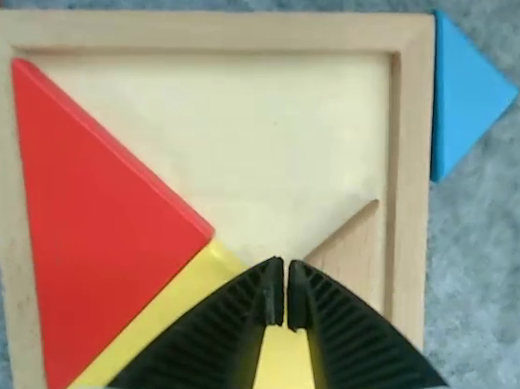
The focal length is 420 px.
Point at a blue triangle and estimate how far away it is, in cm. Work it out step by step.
Position in the image: (464, 93)
Edge pixels: (435, 96), (515, 98)
Size in the image = sqrt((515 - 435)^2 + (98 - 96)^2) = 80 px
Actual size ≈ 2.4 cm
Distance = focal length * actual size / size in the image = 420 * 2.4 / 80 = 12.6 cm
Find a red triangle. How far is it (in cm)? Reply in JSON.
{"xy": [93, 220], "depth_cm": 12.1}
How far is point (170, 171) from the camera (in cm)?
12.9
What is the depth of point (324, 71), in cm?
12.9
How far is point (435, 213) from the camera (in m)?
0.138
